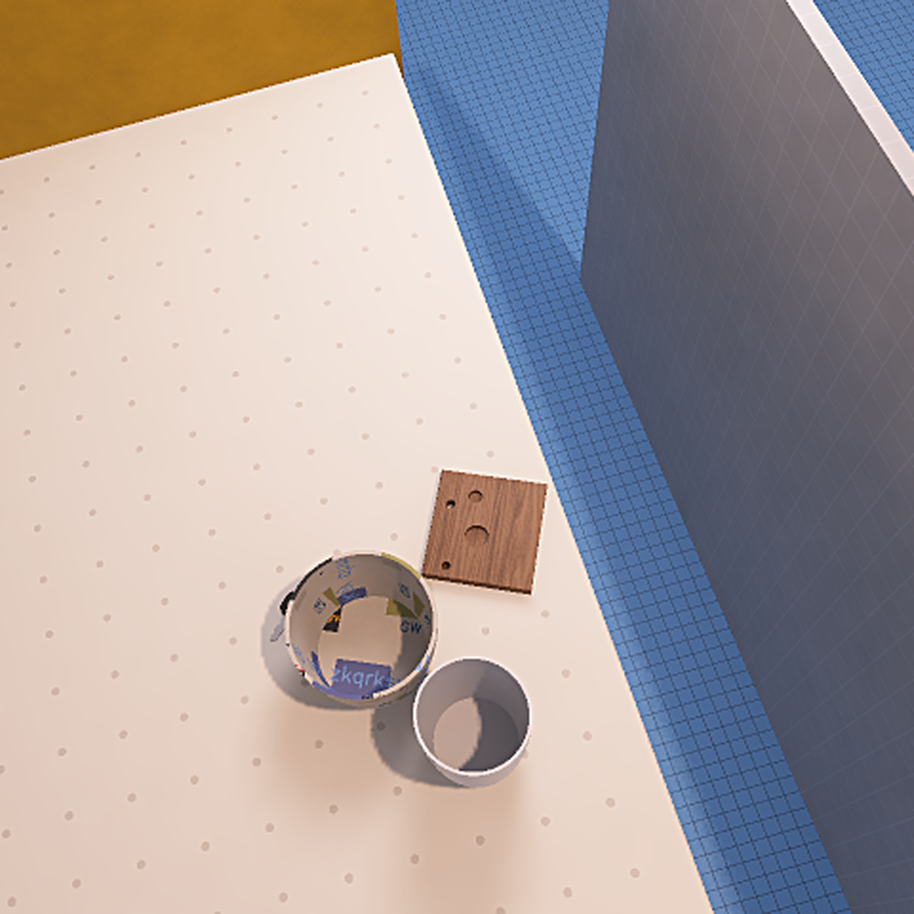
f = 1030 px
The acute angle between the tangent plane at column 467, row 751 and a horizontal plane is 0°.
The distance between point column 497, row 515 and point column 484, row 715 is 7.5 inches.
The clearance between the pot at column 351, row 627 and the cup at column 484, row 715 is 0.5 inches.
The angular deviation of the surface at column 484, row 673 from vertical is 2°.
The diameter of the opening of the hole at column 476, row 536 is 0.9 inches.
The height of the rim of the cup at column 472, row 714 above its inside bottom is 4.3 inches.
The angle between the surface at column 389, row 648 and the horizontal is 0°.
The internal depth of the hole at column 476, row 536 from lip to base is 0.3 inches.
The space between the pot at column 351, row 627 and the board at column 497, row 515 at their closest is 1.1 inches.
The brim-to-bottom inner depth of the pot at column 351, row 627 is 3.3 inches.
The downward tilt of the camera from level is 64°.
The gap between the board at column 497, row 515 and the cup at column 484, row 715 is 4.0 inches.
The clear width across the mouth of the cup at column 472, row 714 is 3.5 inches.
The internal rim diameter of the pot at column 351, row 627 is 4.9 inches.
